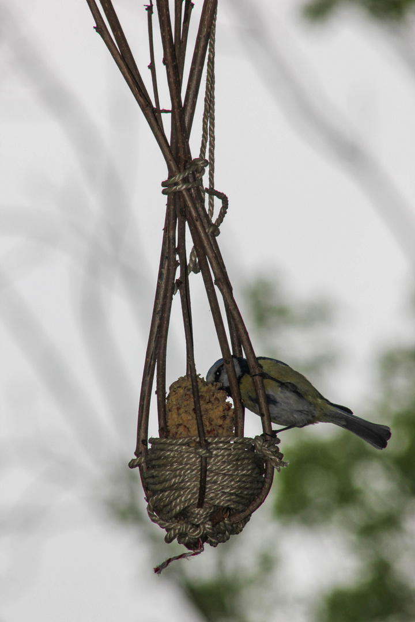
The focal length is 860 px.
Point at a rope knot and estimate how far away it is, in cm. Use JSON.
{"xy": [178, 178], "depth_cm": 45.1}
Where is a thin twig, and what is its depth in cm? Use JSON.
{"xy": [165, 320], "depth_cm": 45.8}
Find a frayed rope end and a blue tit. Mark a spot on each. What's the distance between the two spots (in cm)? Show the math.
Frayed rope end: pixel (180, 557), depth ≈ 44.5 cm
Blue tit: pixel (294, 399), depth ≈ 53.3 cm
Gap in the image plane ≈ 9.9 cm
Depth gap = 53.3 − 44.5 = 8.8 cm
Distance = √(gap in the image plane² + depth gap²) = √(9.9² + 8.8²) = 13.2 cm
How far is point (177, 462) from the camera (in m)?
0.441
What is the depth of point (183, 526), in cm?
44.4
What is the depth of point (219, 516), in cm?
45.3
